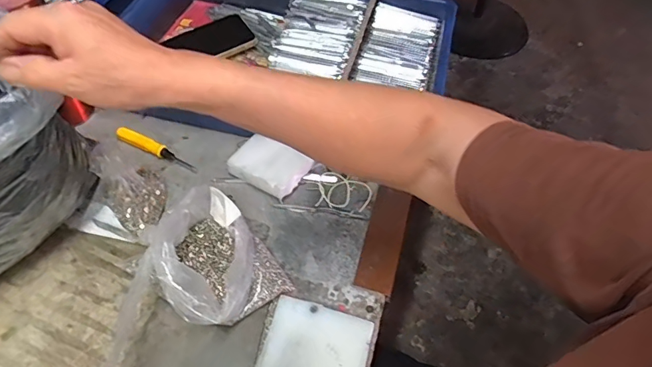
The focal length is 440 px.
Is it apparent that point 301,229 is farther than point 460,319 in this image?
No

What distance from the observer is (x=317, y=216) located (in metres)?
0.495

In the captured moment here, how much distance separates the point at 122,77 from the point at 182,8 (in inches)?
18.72

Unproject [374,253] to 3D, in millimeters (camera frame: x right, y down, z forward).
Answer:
(51, 73, 466)

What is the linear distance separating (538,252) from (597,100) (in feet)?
4.672

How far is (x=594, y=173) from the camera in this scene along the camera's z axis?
23.1 centimetres

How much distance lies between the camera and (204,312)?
1.252 feet

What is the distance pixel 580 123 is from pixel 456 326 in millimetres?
808

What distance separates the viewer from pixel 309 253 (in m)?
0.467

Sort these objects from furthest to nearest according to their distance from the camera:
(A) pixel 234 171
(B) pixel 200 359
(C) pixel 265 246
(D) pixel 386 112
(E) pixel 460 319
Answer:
(E) pixel 460 319, (A) pixel 234 171, (C) pixel 265 246, (B) pixel 200 359, (D) pixel 386 112

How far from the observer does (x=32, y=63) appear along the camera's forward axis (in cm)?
27.8

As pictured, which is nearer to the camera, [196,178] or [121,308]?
[121,308]

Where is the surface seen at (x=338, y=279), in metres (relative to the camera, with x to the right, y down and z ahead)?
(0.012, 0.097, 0.450)

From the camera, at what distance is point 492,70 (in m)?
1.542

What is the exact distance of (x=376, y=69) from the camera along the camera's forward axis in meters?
0.566

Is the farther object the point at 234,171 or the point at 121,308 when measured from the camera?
the point at 234,171

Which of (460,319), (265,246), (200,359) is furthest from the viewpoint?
(460,319)

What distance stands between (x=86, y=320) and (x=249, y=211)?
7.41 inches

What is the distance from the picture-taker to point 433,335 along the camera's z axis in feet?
3.383

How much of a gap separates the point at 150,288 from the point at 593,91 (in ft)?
4.921

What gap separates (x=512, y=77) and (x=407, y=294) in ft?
2.878

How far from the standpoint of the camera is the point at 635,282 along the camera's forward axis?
0.199 m

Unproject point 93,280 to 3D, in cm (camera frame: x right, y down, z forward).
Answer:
(-22.9, 9.5, 43.9)
